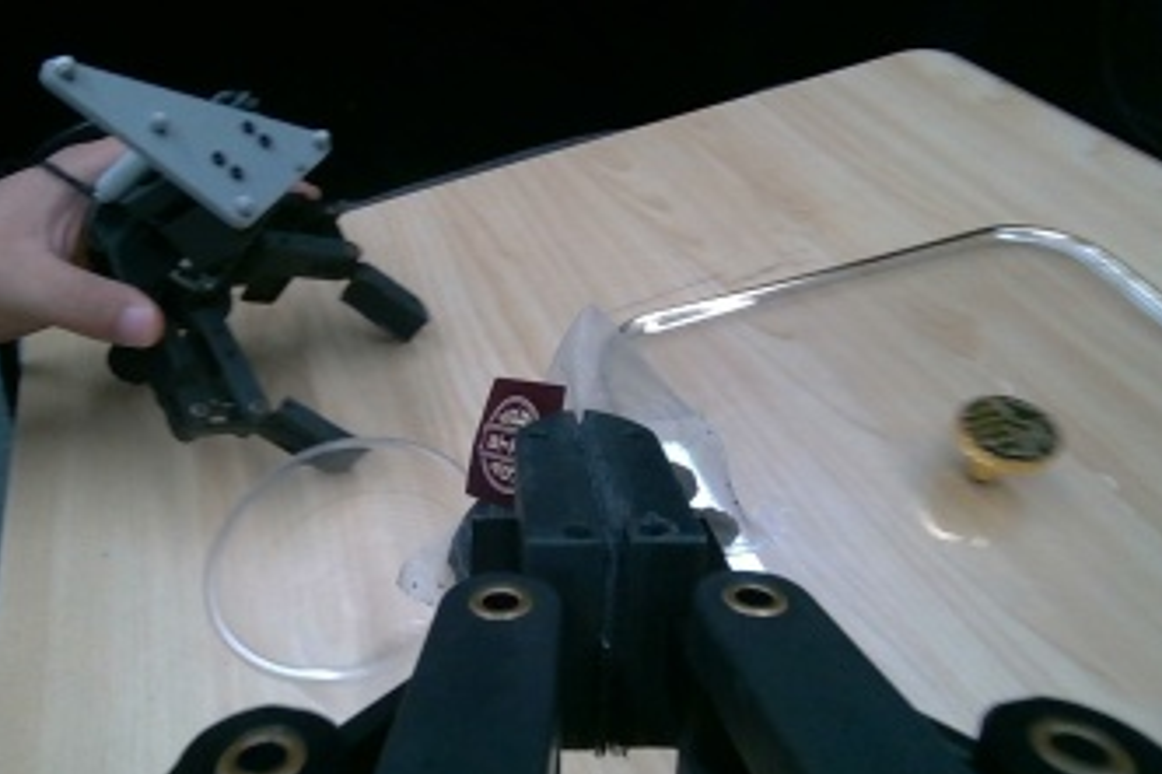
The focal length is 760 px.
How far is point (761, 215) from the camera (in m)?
0.41
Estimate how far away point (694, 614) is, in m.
0.07
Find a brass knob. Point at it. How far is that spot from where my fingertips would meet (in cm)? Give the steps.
Where the fingertips would meet: at (573, 464), depth ≈ 11.2 cm
Brass knob: at (1006, 432), depth ≈ 26.5 cm
Forward = object depth - fingertip depth = 26.5 - 11.2 = 15.3 cm
Right of the fingertips ≈ 16.4 cm
Down from the fingertips ≈ -0.2 cm
Distance = sqrt(forward^2 + right^2 + down^2) = sqrt(15.3^2 + 16.4^2 + (-0.2)^2) = 22.4 cm
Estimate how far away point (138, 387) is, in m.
0.37
